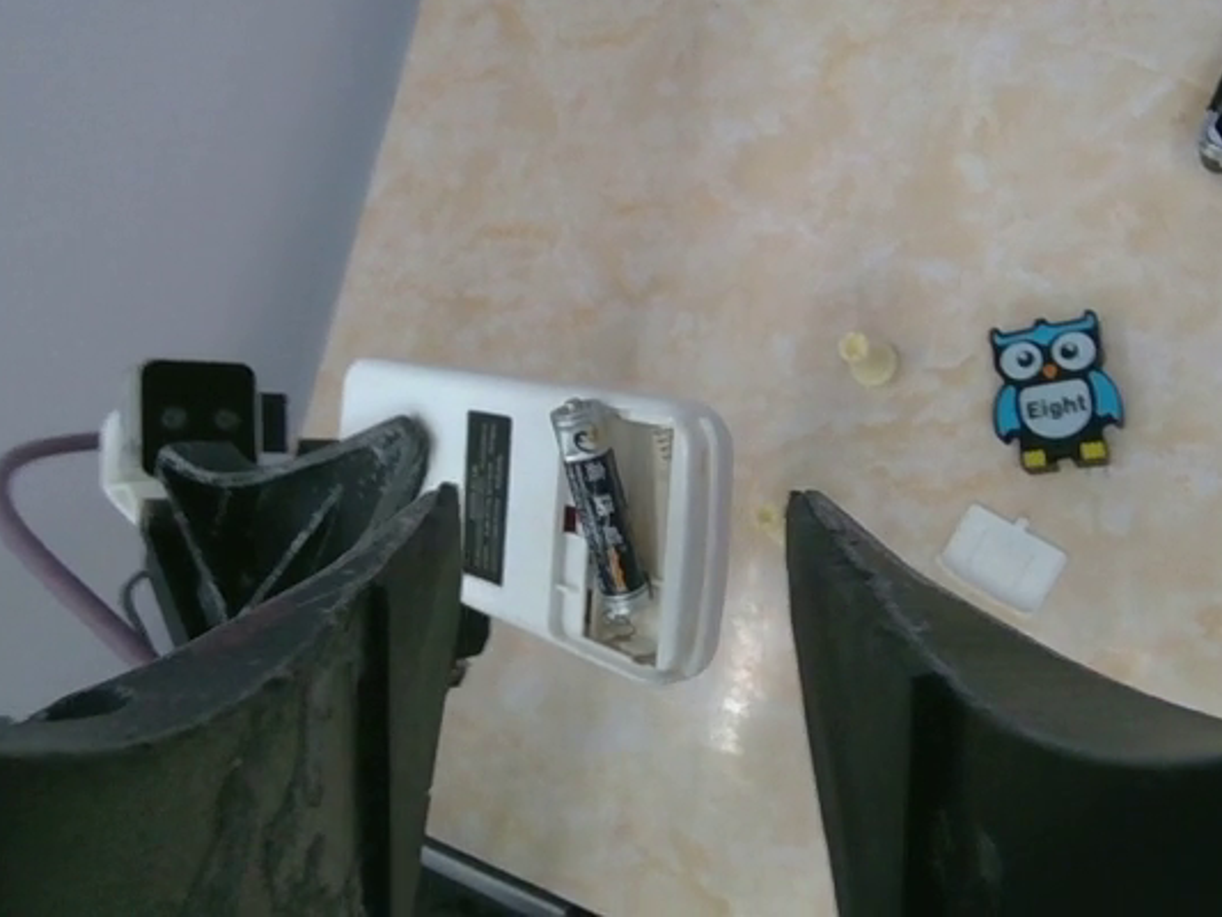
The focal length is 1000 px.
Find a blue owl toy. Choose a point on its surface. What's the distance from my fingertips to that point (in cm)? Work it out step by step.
Where the fingertips would meet: pixel (622, 510), depth ≈ 14.9 cm
Blue owl toy: pixel (1058, 406), depth ≈ 44.5 cm
Forward = object depth - fingertip depth = 44.5 - 14.9 = 29.6 cm
Right of the fingertips ≈ 18.8 cm
Down from the fingertips ≈ -0.5 cm
Total distance = sqrt(forward^2 + right^2 + down^2) = sqrt(29.6^2 + 18.8^2 + (-0.5)^2) = 35.1 cm
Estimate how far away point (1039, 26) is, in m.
0.518
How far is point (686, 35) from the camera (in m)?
0.639
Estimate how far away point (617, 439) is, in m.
0.192
